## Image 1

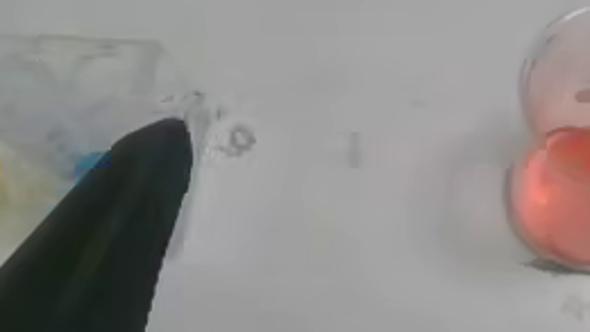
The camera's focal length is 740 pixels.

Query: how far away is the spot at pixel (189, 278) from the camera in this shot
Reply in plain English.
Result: The spot at pixel (189, 278) is at a depth of 0.377 meters.
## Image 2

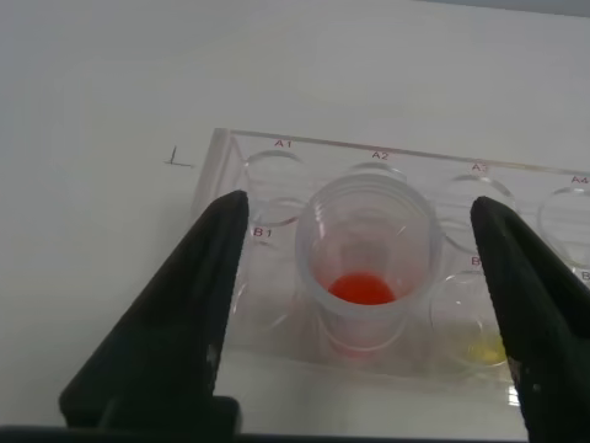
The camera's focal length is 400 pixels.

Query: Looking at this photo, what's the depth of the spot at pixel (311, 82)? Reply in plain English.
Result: The distance between the lens and the spot at pixel (311, 82) is 0.256 meters.
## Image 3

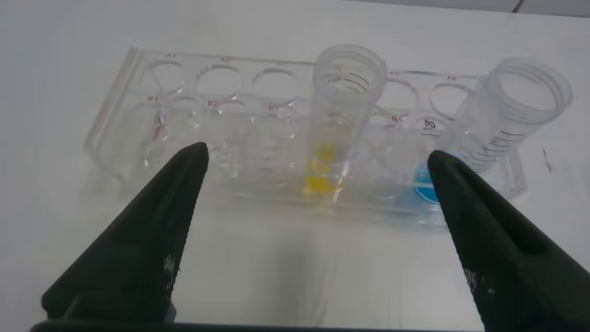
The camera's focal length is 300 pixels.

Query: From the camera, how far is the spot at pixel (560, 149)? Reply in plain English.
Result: The distance from the camera to the spot at pixel (560, 149) is 0.250 meters.
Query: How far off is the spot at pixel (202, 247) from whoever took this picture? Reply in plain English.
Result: The spot at pixel (202, 247) appears at a camera distance of 0.210 meters.
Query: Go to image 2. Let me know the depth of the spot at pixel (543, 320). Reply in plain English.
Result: Relative to the camera, the spot at pixel (543, 320) sits at a depth of 0.072 meters.
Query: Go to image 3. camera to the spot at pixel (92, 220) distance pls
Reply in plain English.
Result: Along the camera's viewing axis, the spot at pixel (92, 220) is 0.219 meters out.
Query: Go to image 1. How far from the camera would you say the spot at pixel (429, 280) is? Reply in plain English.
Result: The distance from the camera to the spot at pixel (429, 280) is 0.351 meters.
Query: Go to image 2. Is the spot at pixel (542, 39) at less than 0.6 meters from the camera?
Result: Yes
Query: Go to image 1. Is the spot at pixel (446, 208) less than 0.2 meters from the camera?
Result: No
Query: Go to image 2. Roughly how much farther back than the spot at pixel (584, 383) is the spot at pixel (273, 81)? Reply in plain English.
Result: The spot at pixel (273, 81) sits deeper in the scene than the spot at pixel (584, 383), by 0.197 meters.
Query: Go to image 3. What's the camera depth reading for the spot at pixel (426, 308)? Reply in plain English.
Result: Looking through the camera, the spot at pixel (426, 308) is about 0.192 meters away.
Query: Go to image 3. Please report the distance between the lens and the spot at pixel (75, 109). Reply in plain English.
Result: The spot at pixel (75, 109) appears at a camera distance of 0.266 meters.
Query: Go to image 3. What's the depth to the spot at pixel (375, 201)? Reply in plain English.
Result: The spot at pixel (375, 201) appears at a camera distance of 0.225 meters.
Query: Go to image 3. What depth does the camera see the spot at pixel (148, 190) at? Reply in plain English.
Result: The z-distance from the camera to the spot at pixel (148, 190) is 0.086 meters.
